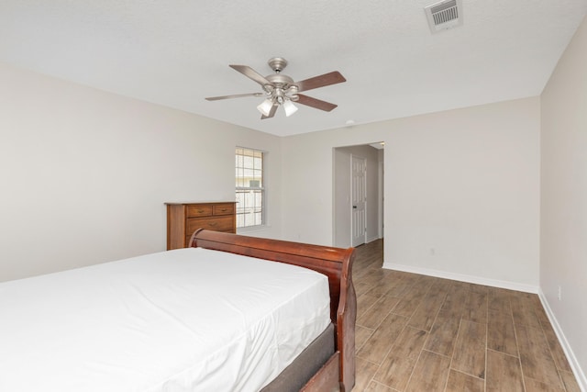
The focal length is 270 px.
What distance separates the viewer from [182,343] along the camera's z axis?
2.94 feet

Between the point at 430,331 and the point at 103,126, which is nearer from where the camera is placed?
the point at 430,331

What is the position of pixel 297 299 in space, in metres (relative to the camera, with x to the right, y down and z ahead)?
(0.02, 0.52, 1.35)

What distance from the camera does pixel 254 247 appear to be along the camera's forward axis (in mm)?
2137

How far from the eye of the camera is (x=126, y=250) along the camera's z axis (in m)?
3.24

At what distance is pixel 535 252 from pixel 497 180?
964mm

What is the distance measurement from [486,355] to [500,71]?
2.55 meters

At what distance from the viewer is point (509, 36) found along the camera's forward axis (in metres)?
2.01

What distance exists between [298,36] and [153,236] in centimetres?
297

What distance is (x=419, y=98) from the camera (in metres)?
3.36

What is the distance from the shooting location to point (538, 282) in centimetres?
323

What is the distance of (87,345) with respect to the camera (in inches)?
34.3

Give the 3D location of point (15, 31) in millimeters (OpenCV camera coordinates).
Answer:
(-2058, -1214, 1974)

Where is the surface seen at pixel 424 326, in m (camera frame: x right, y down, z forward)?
(1.22, 1.21, 2.48)

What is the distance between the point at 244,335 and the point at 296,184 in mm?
4556

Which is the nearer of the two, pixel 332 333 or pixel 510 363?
pixel 332 333

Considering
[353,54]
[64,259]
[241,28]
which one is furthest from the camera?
[64,259]

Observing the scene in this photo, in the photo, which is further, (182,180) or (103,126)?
(182,180)

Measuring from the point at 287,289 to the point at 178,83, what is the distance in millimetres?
2559

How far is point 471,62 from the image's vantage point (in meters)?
2.43

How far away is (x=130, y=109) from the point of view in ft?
10.8

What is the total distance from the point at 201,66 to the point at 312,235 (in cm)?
367

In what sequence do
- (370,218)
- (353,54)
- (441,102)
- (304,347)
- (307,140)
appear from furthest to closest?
(370,218)
(307,140)
(441,102)
(353,54)
(304,347)
